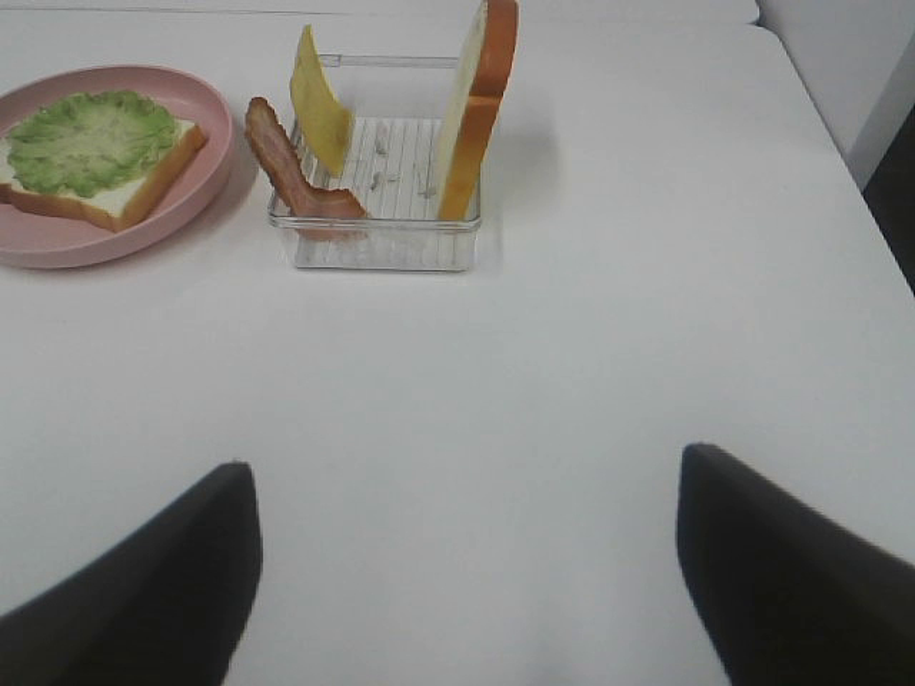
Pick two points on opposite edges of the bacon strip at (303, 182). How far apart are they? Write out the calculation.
Physical size ~ 7.9 cm
Edges: (246, 120), (336, 218)
Size in pixels = sqrt((336 - 246)**2 + (218 - 120)**2) = 133 px
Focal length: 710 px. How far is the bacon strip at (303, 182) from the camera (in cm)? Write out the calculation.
Distance = focal length * physical size / size in pixels = 710 * 7.9 / 133 = 42.2 cm
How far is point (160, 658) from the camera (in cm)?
8.3
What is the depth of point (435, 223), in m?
0.44
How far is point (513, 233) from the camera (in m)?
0.50
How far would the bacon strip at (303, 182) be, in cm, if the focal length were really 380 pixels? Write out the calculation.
Distance = focal length * physical size / size in pixels = 380 * 7.9 / 133 = 22.6 cm
